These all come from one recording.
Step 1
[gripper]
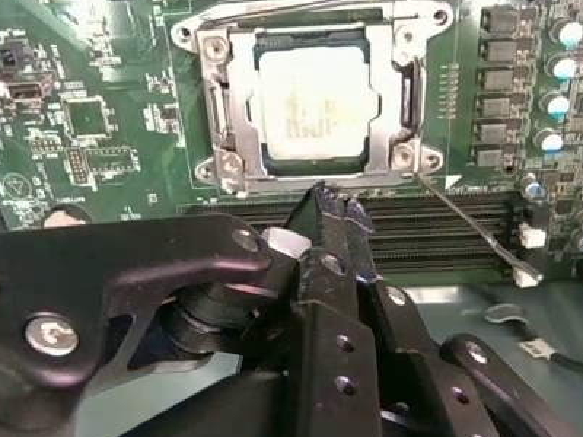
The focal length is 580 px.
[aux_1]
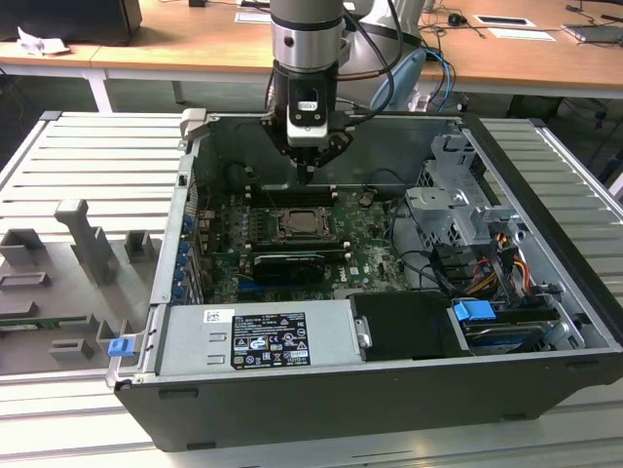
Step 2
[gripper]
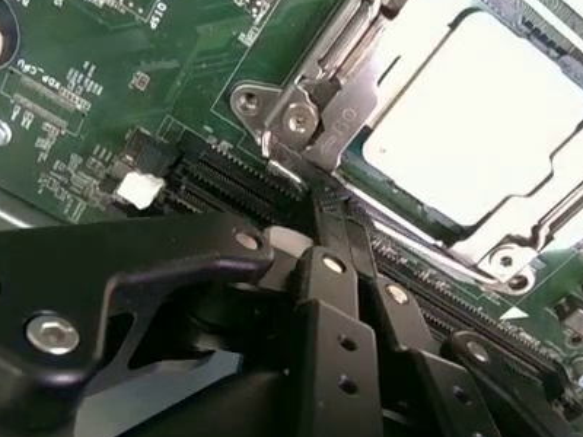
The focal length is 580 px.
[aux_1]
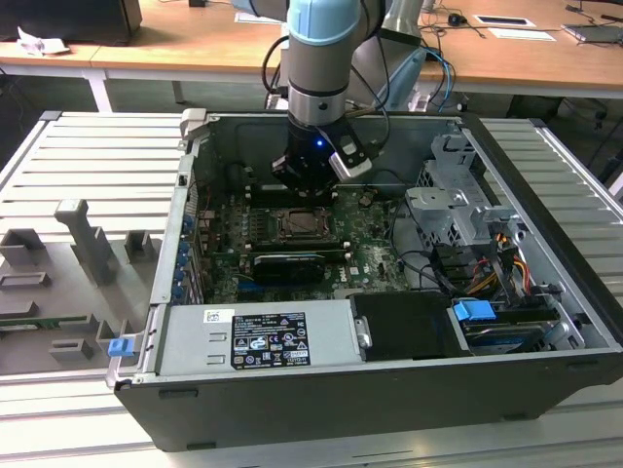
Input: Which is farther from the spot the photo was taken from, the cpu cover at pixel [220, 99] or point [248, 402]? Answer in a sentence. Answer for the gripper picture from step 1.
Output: From the camera's viewpoint, the farther of the cpu cover at pixel [220, 99] and point [248, 402] is the cpu cover at pixel [220, 99].
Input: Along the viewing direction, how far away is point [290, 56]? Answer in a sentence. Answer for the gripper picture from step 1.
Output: The camera is separated from point [290, 56] by 214 mm.
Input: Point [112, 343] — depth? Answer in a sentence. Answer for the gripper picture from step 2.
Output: The distance from the camera to point [112, 343] is 90 mm.
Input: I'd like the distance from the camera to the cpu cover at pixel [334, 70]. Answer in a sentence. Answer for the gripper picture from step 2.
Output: Measured from the camera, the cpu cover at pixel [334, 70] is 137 mm away.
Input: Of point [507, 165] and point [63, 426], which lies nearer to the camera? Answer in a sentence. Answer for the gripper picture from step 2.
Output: From the camera's viewpoint, the closer of point [507, 165] and point [63, 426] is point [63, 426].
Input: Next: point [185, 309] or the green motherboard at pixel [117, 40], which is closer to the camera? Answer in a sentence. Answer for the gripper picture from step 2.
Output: Of point [185, 309] and the green motherboard at pixel [117, 40], the shallower in depth is point [185, 309].
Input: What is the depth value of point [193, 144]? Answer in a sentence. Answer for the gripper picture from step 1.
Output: In camera coordinates, point [193, 144] has a depth of 241 mm.
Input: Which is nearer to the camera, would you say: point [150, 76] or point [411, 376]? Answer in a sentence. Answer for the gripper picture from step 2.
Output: Between point [150, 76] and point [411, 376], the one closer to the camera is point [411, 376].
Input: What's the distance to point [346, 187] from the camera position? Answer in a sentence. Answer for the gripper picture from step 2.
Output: The depth of point [346, 187] is 153 mm.
